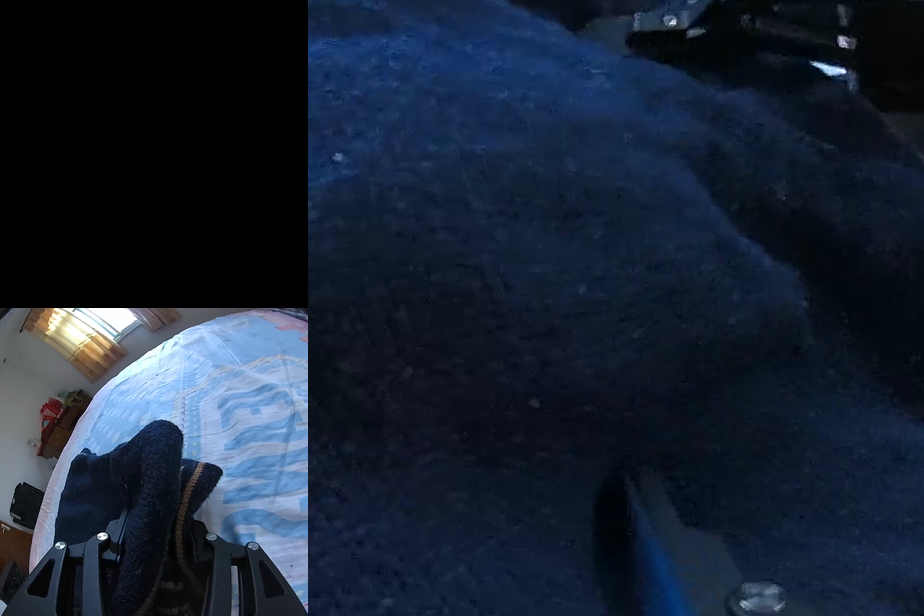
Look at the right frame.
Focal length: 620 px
- the navy blue knitted sweater seen at (x=456, y=262) depth estimate: 0.09 m
- farther target (point (x=748, y=558), point (x=817, y=50)): point (x=817, y=50)
- more distant: point (x=737, y=531) or point (x=343, y=222): point (x=737, y=531)
- range to point (x=874, y=278): 0.15 m
- distance camera to point (x=436, y=103): 0.11 m
- point (x=695, y=118) observed depth: 0.15 m
